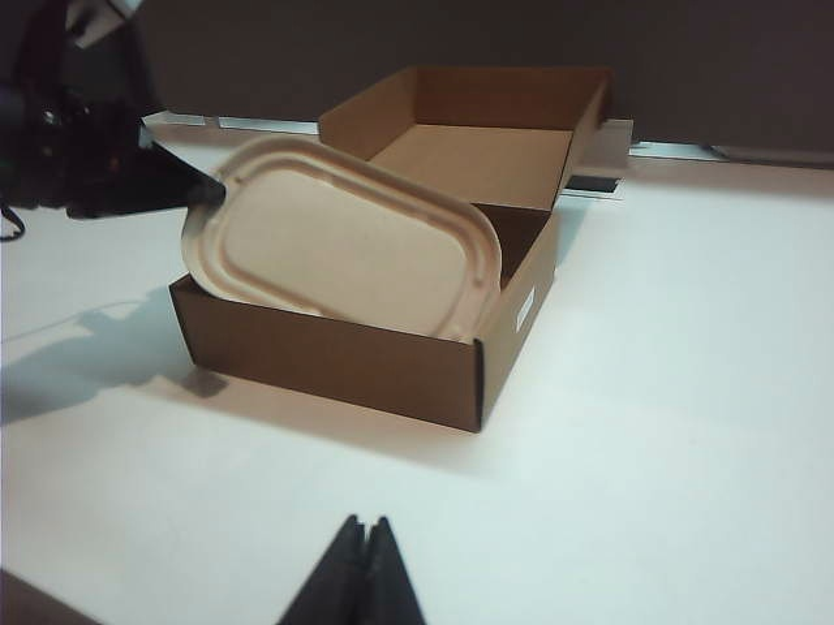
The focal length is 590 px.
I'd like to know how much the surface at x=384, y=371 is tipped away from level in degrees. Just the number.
87
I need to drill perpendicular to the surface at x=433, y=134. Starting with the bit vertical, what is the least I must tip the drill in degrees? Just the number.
3
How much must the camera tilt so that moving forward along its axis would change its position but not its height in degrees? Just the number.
31
